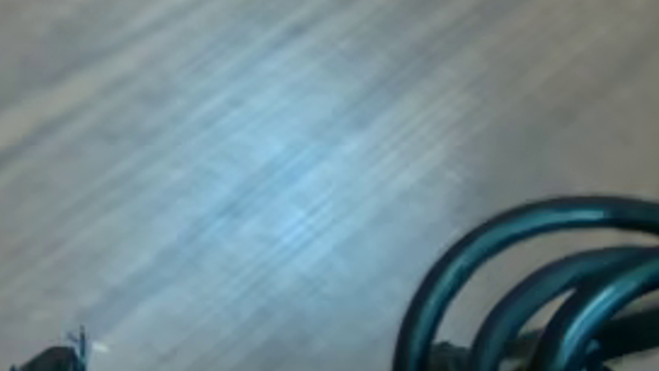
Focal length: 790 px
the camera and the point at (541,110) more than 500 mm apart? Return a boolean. false
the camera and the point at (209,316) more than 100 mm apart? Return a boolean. true
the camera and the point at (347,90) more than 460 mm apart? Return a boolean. false
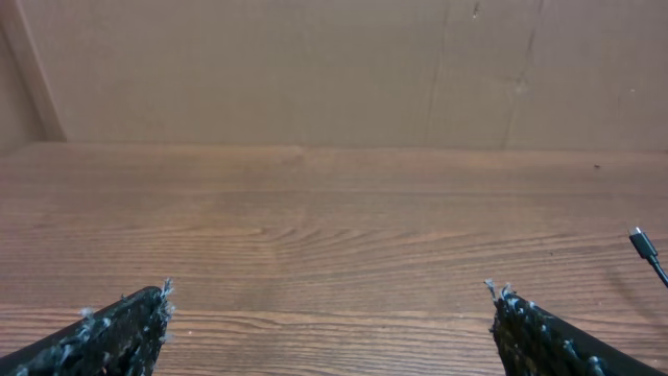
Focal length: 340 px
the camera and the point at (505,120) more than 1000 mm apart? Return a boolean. false
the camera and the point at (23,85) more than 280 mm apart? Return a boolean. true
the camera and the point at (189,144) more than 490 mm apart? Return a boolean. true
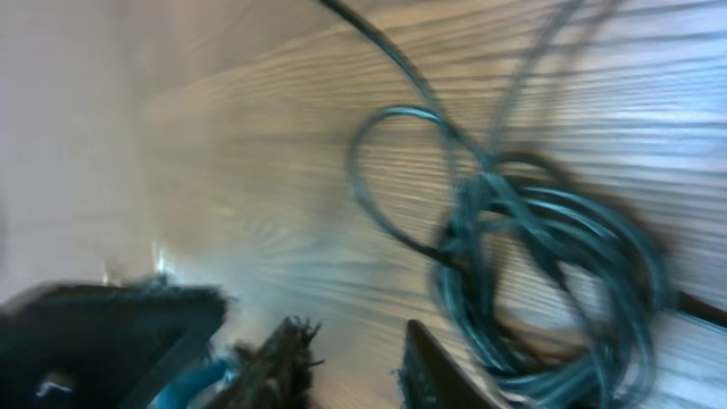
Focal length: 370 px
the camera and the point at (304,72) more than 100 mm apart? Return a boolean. true
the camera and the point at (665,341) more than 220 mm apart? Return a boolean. false
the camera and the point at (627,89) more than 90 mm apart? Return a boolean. true
